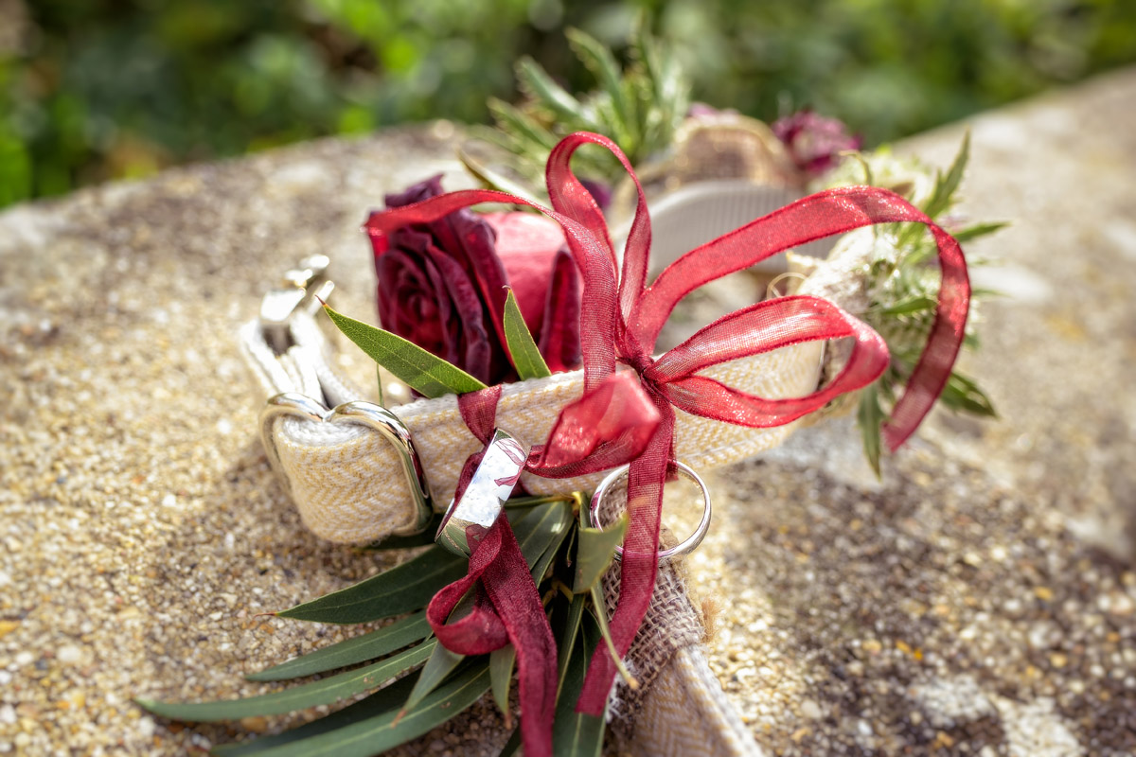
Query: Give me the range from the camera to the silver wedding ring seen at (483,495).
Result: about 22.0 cm
Query: Give me the range from the camera to the ribbon tail seen at (632,559).
Result: about 22.1 cm
Query: Distance from the small leaf sprig seen at (913,286) to the silver wedding ring seen at (483,495)?
Result: about 10.3 cm
